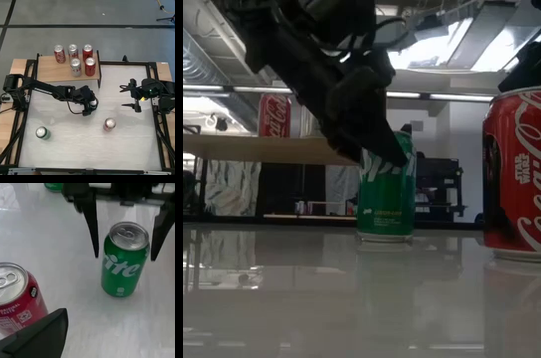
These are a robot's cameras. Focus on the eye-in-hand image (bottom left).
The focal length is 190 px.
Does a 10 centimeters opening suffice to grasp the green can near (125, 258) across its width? Yes.
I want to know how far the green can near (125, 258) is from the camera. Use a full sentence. By my estimate, the green can near (125, 258) is 25 centimeters from the camera.
